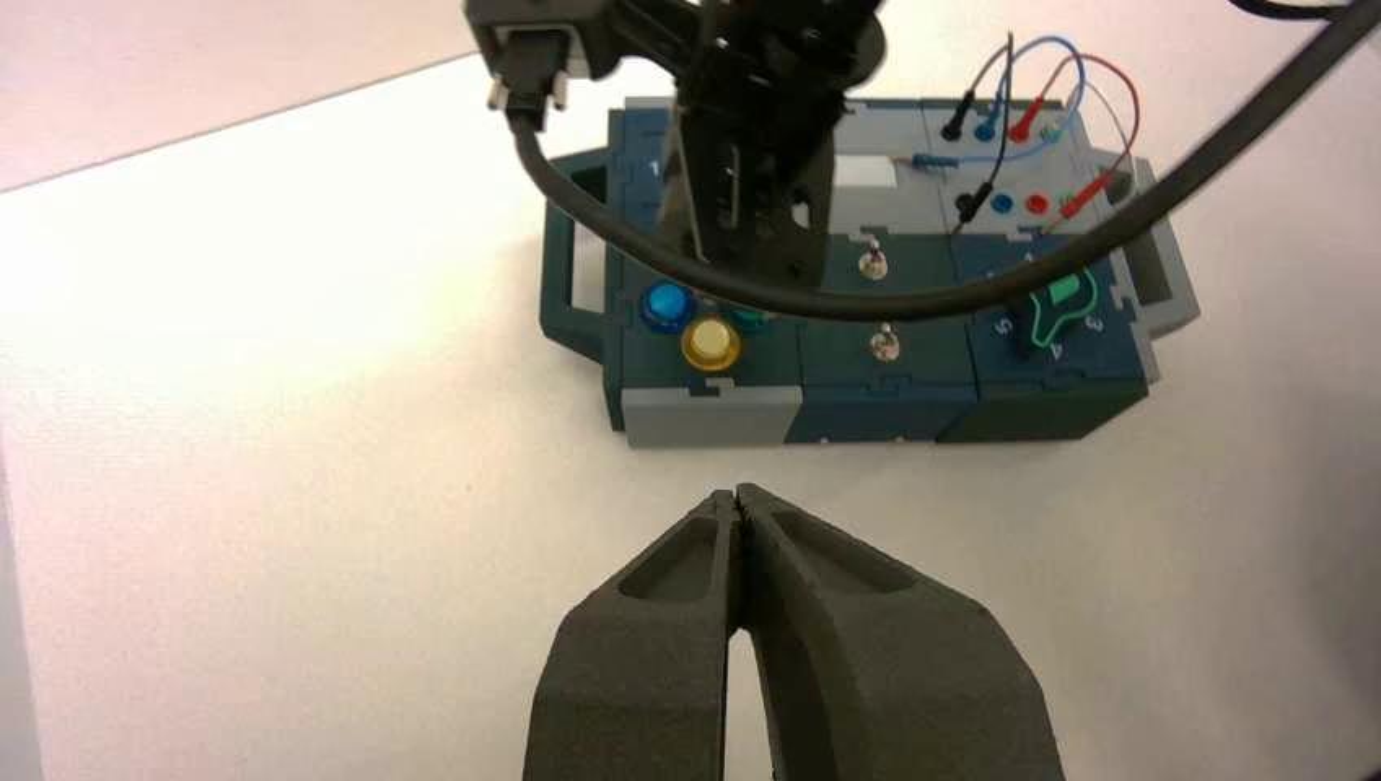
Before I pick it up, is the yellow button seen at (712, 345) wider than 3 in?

nope

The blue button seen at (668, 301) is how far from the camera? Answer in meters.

Roughly 0.397 m.

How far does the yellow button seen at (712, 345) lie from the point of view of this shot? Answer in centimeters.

The depth is 38.8 cm.

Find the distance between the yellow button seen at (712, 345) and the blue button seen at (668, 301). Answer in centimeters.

roughly 3.6 cm

